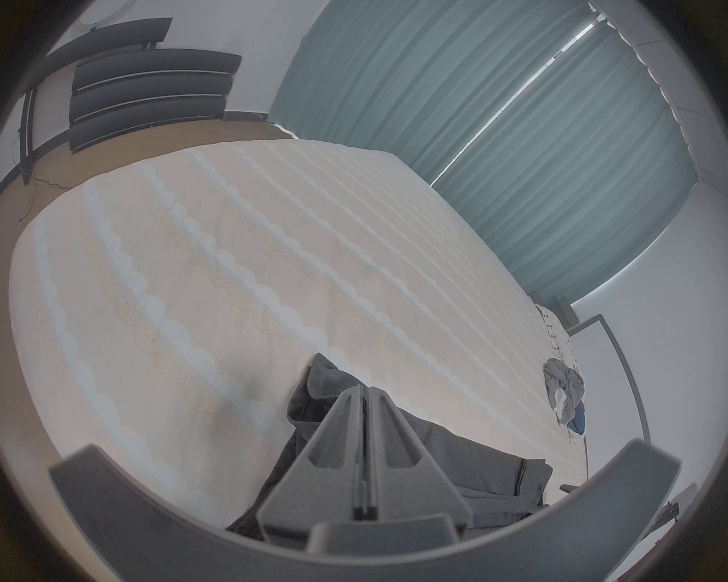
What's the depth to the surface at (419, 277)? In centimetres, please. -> That's 34.8 cm.
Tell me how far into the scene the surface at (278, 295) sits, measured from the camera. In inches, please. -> 7.0 in.
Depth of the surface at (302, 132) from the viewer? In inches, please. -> That's 59.0 in.
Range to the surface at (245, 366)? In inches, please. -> Maybe 5.1 in.
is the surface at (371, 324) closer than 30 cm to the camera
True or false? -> true
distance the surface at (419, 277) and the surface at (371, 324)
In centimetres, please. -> Straight line: 16.9 cm.
